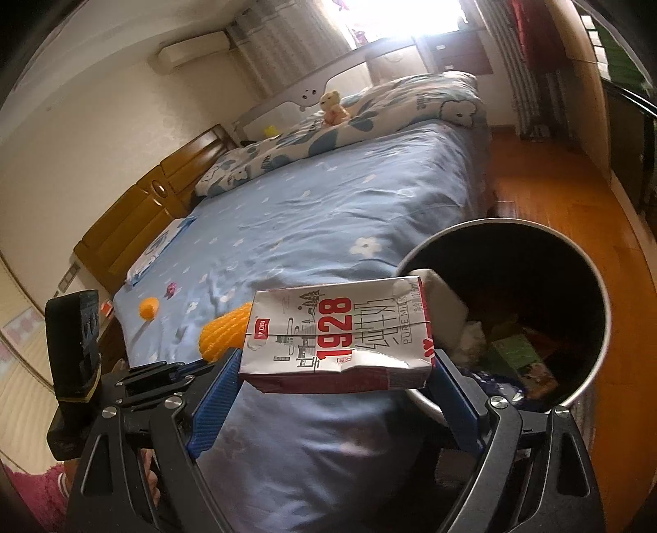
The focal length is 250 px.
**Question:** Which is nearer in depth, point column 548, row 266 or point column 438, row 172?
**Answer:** When point column 548, row 266 and point column 438, row 172 are compared by distance to the camera, the closer is point column 548, row 266.

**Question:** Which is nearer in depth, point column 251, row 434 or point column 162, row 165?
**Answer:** When point column 251, row 434 and point column 162, row 165 are compared by distance to the camera, the closer is point column 251, row 434.

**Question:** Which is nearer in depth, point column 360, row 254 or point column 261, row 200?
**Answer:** When point column 360, row 254 and point column 261, row 200 are compared by distance to the camera, the closer is point column 360, row 254.

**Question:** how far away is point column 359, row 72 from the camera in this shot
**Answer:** The scene depth at point column 359, row 72 is 116.5 cm.

